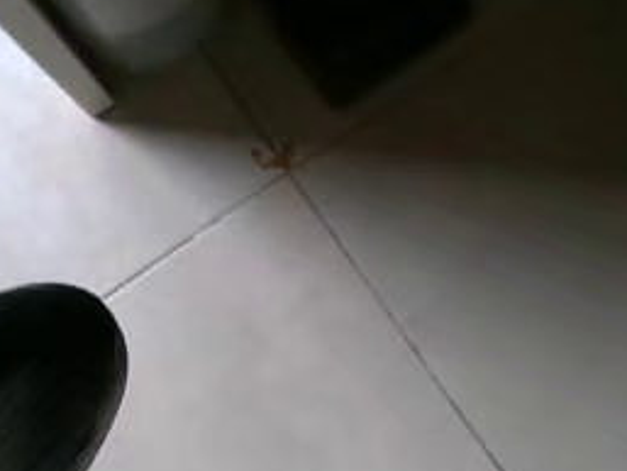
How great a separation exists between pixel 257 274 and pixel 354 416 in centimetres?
10.8

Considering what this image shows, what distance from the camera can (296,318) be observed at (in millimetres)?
619

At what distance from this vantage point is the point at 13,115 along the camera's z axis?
0.631m

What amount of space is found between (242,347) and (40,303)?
1.750 feet

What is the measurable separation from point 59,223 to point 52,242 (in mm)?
13

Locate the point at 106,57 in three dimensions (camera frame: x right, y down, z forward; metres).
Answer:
(-0.112, -0.097, 0.531)

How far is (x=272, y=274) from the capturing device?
62.2cm

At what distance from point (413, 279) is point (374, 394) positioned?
7.6 centimetres

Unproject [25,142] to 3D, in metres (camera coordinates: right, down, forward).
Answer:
(-0.184, -0.060, 0.630)

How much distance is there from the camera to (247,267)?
622 millimetres

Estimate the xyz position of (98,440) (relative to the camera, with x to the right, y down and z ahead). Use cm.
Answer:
(-2.2, 2.1, 9.9)

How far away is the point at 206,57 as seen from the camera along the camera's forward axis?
627mm

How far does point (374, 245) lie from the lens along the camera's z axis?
2.033 ft

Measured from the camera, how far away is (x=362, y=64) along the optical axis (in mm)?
601

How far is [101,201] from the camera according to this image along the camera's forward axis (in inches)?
24.69

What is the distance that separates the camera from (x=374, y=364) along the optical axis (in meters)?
0.615
